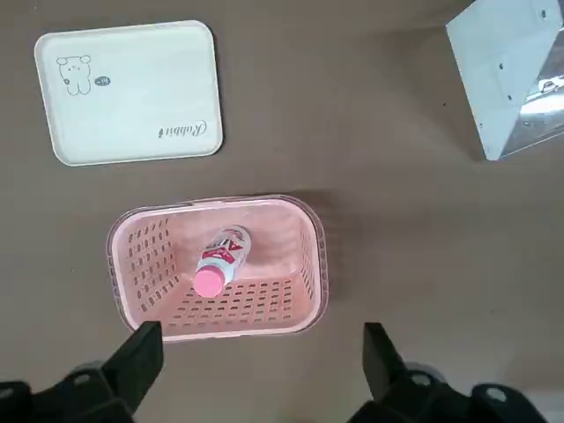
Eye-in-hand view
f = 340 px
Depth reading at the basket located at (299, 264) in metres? 0.628 m
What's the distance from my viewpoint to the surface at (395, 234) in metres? 0.625 m
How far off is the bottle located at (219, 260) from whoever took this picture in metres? 0.465 m
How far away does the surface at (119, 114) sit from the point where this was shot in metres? 0.597 m
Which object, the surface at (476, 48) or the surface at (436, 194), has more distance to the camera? the surface at (436, 194)
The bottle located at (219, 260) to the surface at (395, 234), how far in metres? 0.333 m
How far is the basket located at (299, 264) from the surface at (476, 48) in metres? 0.445 m
